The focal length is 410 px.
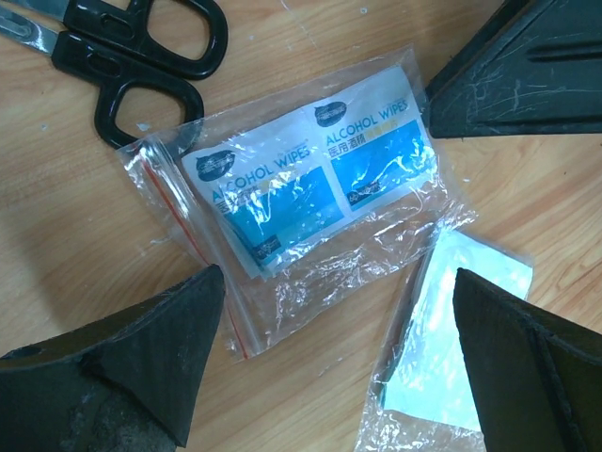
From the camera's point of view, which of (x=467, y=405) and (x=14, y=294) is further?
(x=467, y=405)

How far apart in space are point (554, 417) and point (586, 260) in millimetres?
204

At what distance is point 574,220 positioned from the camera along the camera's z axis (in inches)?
9.02

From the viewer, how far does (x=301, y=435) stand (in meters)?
0.172

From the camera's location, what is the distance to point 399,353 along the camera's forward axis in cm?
18.2

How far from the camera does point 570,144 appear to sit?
0.225 metres

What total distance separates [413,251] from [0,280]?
15.6 centimetres

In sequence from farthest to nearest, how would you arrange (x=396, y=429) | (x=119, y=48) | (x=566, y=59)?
1. (x=396, y=429)
2. (x=119, y=48)
3. (x=566, y=59)

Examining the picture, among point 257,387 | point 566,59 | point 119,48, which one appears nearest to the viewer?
point 566,59

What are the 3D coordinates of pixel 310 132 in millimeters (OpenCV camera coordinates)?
(4, -37, 160)

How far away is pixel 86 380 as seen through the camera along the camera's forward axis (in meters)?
0.072

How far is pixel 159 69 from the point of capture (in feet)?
0.475

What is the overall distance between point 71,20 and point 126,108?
2.9 centimetres

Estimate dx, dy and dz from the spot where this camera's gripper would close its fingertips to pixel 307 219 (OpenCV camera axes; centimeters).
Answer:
(-1.0, -2.1, 1.1)

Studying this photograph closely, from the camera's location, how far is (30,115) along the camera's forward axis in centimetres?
13.5

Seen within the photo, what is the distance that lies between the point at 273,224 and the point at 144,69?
0.068 meters

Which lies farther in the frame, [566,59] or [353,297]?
[353,297]

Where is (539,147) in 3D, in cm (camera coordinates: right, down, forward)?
(13.4, -4.4, 21.6)

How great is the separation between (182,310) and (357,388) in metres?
0.102

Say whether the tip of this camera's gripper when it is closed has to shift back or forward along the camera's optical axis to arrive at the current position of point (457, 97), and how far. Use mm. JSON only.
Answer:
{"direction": "back", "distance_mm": 22}

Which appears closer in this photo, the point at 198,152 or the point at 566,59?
the point at 566,59

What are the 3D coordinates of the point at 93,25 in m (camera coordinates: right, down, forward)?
(-0.066, -0.063, 0.135)

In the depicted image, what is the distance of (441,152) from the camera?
0.191m

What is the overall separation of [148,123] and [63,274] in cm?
5.7

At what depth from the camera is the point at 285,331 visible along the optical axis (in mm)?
168

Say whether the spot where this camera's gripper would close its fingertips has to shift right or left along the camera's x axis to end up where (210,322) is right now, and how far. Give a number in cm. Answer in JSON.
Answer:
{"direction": "left", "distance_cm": 4.3}

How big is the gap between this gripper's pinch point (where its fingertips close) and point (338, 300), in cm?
3.1
